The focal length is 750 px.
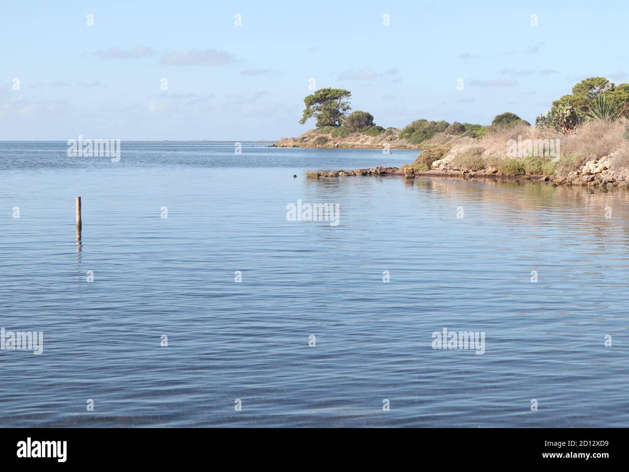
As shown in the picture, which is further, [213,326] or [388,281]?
[388,281]

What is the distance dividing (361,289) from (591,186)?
41.6 meters

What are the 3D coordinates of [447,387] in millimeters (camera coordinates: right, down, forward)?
(2042, 2318, 11536)

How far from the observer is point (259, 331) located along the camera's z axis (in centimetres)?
1473

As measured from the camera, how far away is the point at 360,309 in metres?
16.8

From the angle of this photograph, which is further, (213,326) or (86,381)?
(213,326)

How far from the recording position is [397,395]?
11.1 meters

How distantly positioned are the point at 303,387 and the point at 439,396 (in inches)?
80.5

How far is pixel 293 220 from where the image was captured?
35.5 m

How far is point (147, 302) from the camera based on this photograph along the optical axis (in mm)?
17194

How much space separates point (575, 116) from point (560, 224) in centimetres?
4666

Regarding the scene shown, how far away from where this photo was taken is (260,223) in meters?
33.9

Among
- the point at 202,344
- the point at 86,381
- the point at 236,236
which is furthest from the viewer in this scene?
the point at 236,236

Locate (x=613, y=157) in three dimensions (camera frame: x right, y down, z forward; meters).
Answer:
(22.30, -5.86, 56.08)

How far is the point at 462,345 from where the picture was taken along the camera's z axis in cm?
1384

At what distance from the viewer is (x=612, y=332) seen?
1491cm

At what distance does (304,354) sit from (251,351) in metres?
0.93

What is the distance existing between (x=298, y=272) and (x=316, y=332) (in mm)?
6812

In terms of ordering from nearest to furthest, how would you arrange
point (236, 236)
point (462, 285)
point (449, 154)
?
point (462, 285), point (236, 236), point (449, 154)

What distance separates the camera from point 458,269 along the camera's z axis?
22.0 meters

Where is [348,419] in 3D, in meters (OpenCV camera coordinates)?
(0.46, 2.49, 10.20)

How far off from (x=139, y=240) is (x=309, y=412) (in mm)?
18695

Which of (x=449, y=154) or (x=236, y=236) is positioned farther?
(x=449, y=154)
